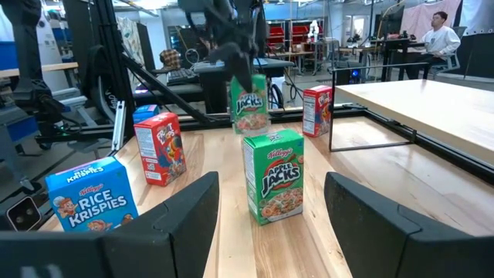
1. Left or right: which direction should I push the blue cereal box at <91, 201> to close its gap with the photo's centre line?
right
2. Taking x to grow rightward, would the offset dx = x_object - x_centre for the blue cereal box at <91, 201> be negative or positive?
negative
